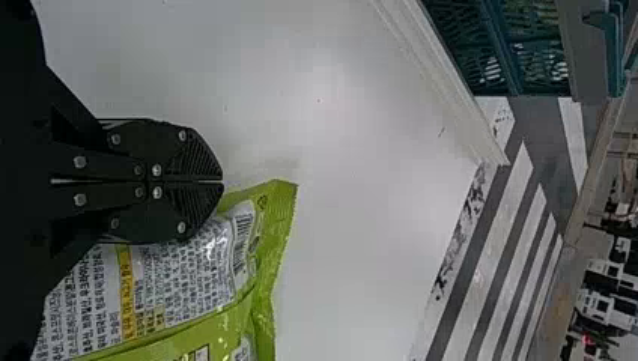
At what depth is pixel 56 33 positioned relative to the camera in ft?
0.51

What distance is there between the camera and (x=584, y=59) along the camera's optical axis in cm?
29.0

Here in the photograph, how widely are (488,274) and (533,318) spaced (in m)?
2.59

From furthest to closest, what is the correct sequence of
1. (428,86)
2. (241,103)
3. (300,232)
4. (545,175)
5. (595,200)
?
(595,200), (545,175), (428,86), (300,232), (241,103)

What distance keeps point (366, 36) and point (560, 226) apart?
5753 millimetres

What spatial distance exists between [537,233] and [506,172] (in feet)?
5.66

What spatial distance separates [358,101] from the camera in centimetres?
30.3

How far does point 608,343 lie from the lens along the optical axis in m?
7.14

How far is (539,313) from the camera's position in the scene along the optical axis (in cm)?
495.3

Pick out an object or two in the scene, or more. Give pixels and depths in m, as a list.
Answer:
- green bag (264, 263): 0.240 m

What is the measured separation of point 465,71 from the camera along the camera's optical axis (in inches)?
15.38

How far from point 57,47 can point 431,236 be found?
1.390ft

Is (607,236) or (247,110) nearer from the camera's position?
(247,110)

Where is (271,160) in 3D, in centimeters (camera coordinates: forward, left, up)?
(25.1, 4.0, 1.4)

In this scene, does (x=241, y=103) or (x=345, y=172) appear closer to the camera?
(x=241, y=103)

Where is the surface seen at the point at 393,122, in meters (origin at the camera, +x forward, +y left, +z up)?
(0.344, -0.073, 0.059)

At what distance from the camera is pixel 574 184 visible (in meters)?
4.84

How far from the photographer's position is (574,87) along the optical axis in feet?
1.07
